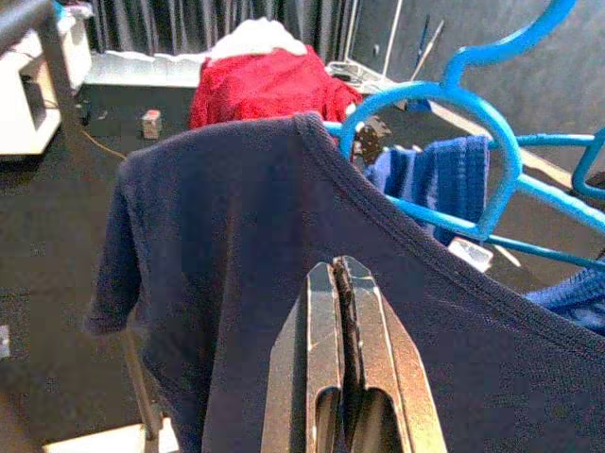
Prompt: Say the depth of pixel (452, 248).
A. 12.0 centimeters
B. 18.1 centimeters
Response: B. 18.1 centimeters

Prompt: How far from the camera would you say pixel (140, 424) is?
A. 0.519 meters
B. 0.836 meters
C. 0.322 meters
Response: B. 0.836 meters

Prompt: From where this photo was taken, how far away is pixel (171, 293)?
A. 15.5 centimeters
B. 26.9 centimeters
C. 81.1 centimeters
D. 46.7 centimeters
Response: B. 26.9 centimeters

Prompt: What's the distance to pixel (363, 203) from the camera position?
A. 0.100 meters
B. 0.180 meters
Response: B. 0.180 meters

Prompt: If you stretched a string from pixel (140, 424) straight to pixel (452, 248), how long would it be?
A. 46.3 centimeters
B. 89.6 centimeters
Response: B. 89.6 centimeters

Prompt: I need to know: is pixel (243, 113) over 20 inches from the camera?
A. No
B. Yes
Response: B. Yes

